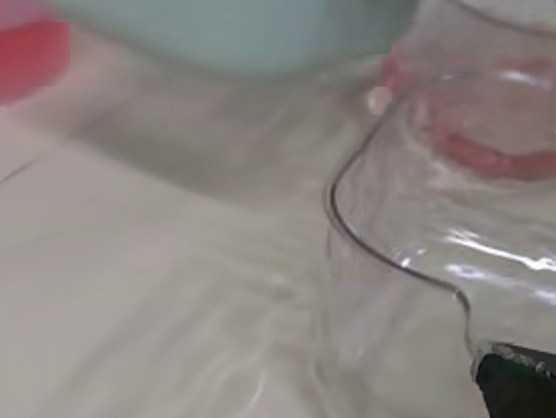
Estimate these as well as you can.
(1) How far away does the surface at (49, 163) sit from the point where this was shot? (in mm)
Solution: 393mm
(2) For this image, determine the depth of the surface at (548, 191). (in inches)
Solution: 16.6in
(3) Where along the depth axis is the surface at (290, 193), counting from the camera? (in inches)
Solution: 15.3in
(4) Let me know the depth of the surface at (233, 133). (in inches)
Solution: 17.3in
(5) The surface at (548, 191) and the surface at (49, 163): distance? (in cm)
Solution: 24.9cm
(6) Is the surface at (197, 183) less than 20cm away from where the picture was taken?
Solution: no
